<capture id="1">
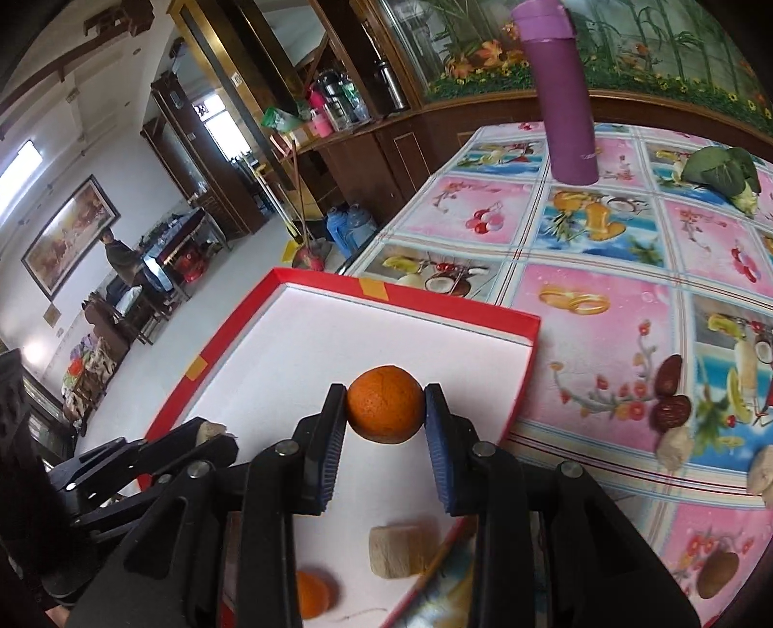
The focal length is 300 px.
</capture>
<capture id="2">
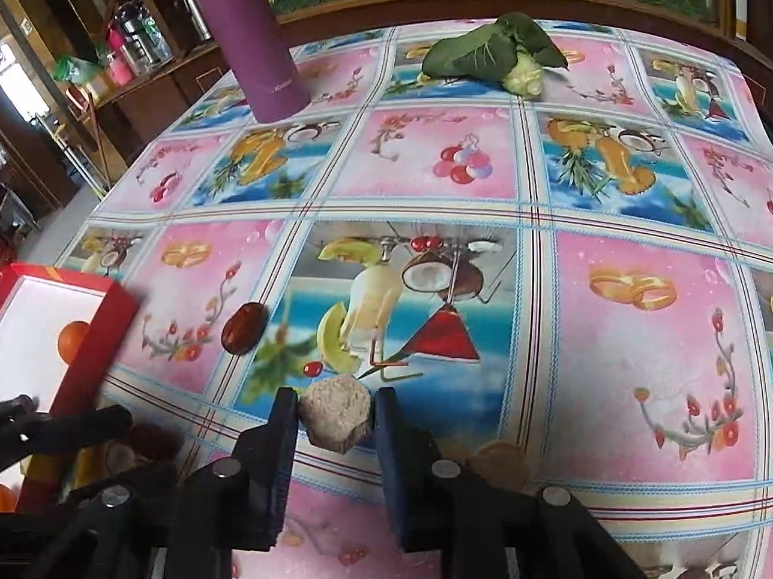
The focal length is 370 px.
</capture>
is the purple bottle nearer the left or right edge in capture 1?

Right

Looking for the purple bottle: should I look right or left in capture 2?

Left

